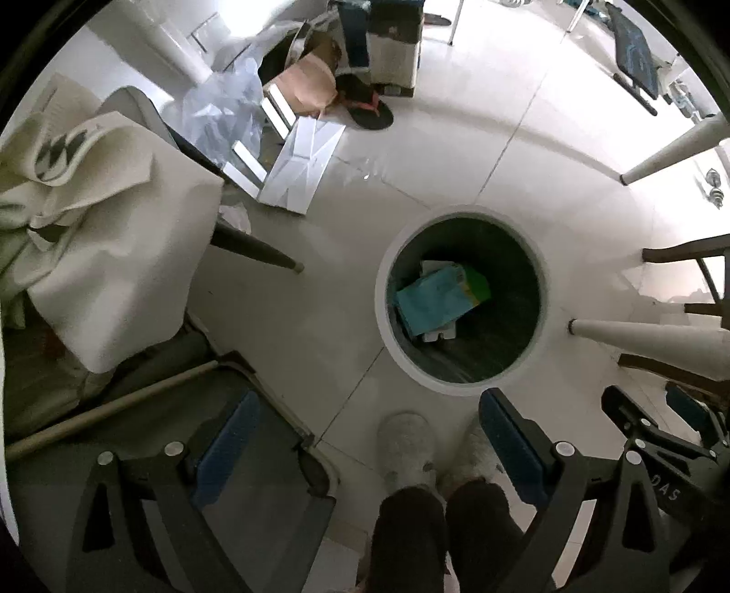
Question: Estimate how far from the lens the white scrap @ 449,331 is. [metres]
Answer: Around 0.492 m.

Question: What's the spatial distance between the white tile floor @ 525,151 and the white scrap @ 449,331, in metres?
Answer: Around 0.541 m.

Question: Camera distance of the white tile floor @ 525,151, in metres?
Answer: Around 0.574 m.

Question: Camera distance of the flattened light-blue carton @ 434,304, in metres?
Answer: Around 0.444 m.

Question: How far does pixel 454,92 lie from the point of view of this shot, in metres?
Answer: Around 0.583 m.

